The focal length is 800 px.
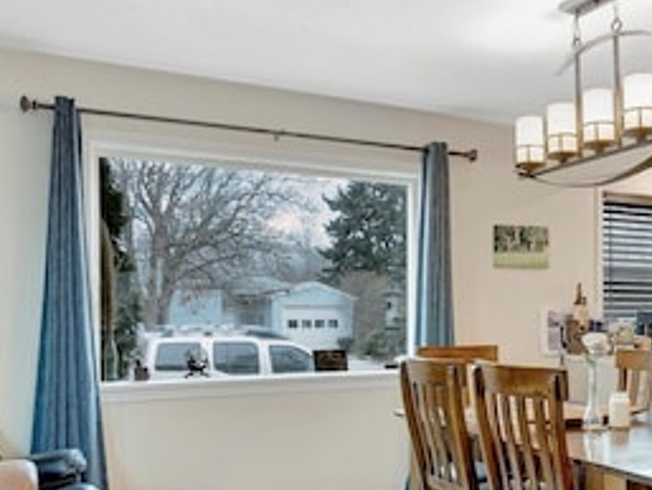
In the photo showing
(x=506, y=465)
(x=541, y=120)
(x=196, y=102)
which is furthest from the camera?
(x=196, y=102)

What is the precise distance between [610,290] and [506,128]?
1.52 m

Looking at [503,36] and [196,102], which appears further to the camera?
[196,102]

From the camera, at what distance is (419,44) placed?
3.74 m

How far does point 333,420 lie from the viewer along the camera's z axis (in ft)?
15.3

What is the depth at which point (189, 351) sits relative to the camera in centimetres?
452

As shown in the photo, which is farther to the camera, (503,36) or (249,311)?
(249,311)

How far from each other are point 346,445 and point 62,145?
221 cm

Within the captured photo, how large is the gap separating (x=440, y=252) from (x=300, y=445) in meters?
1.39

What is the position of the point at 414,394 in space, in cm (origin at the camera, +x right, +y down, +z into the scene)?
(36, 59, 312)

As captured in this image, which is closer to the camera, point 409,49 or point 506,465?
point 506,465

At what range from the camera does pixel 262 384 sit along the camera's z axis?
14.9 feet

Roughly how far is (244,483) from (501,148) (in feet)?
8.57

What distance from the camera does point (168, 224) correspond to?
4.54 metres

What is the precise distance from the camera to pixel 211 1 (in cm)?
337

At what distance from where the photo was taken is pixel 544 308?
5221 mm

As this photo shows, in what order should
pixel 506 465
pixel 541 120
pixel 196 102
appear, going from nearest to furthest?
pixel 506 465, pixel 541 120, pixel 196 102

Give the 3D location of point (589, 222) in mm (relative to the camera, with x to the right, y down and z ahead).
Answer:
(1872, -165, 5408)

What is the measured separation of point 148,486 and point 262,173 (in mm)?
1786

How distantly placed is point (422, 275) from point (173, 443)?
168 centimetres

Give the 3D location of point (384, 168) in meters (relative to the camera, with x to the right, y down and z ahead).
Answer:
(0.38, -0.46, 4.87)

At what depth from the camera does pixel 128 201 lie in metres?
4.46

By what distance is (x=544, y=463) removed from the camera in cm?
239
